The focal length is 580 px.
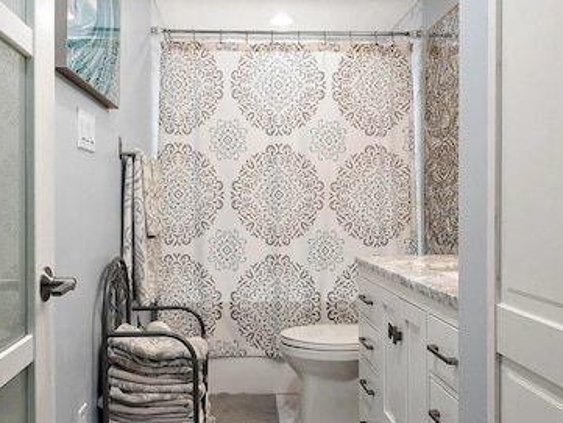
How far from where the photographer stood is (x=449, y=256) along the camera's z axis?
261 centimetres

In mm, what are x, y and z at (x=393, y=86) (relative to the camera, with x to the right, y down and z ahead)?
(648, -723, 3425)

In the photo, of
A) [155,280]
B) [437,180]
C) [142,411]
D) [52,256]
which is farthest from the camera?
[437,180]

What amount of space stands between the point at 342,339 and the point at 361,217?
848mm

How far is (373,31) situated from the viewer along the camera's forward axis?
3722 mm

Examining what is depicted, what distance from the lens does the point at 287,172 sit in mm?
3387

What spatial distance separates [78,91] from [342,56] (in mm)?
1921

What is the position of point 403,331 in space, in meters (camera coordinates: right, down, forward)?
(0.38, 0.38, 1.85)

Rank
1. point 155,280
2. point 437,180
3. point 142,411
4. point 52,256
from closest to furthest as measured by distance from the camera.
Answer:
point 52,256
point 142,411
point 155,280
point 437,180

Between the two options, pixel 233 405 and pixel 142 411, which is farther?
pixel 233 405

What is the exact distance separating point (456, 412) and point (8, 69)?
121cm

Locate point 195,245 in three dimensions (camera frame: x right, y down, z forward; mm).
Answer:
(-499, 199, 3356)

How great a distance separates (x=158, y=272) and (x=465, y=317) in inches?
75.2

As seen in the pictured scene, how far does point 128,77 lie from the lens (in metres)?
2.68

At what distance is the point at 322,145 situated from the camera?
340cm

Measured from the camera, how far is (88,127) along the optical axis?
193 centimetres

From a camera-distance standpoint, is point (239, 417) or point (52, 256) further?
point (239, 417)

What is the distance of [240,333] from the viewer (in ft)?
11.2

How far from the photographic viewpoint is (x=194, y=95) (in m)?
3.34

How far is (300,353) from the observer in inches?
109

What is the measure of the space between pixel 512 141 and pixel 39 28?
0.89 meters

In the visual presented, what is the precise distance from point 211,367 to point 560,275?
2.89m
